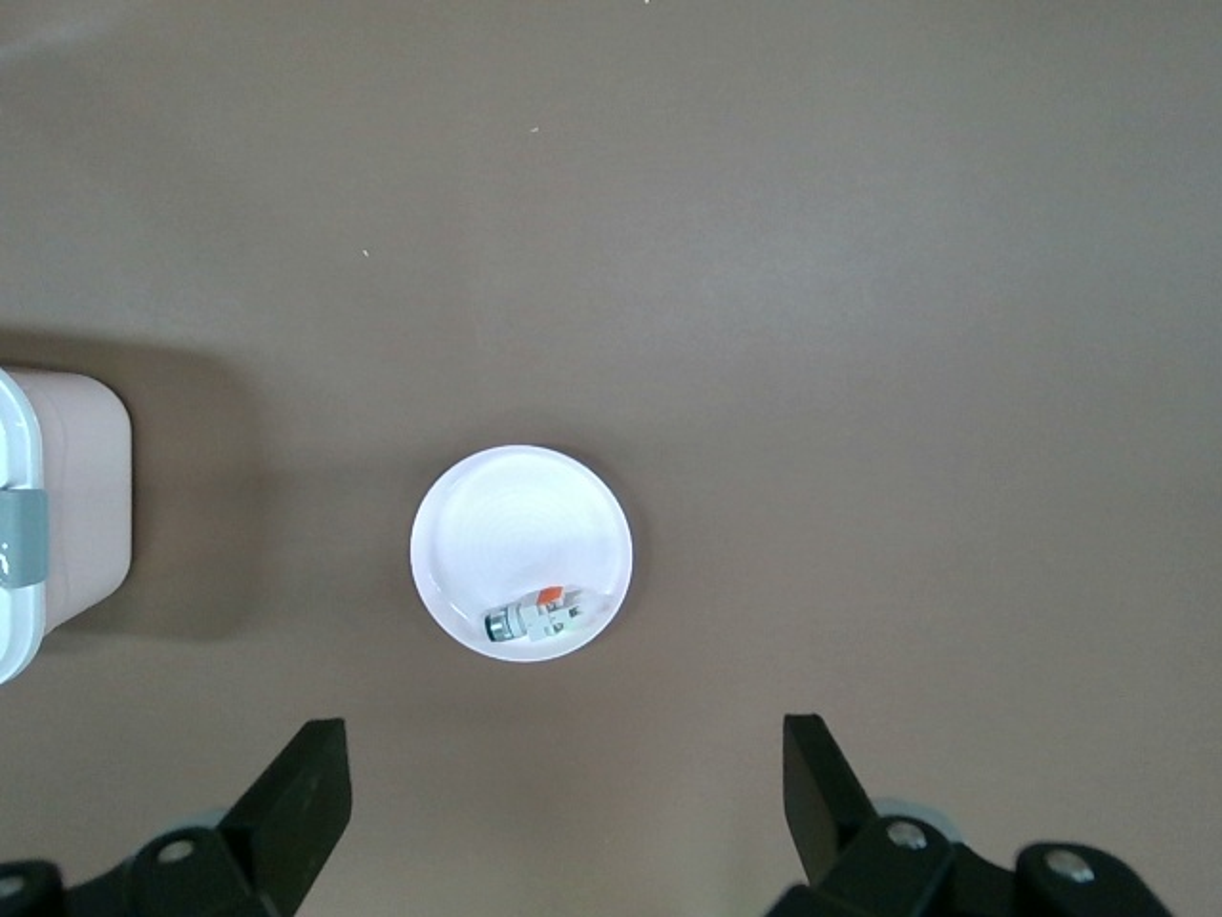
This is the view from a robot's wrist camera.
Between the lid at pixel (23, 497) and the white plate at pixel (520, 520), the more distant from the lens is the white plate.
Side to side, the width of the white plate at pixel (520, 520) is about 18.3 cm.
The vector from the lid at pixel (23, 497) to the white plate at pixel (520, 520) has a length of 33.9 cm.
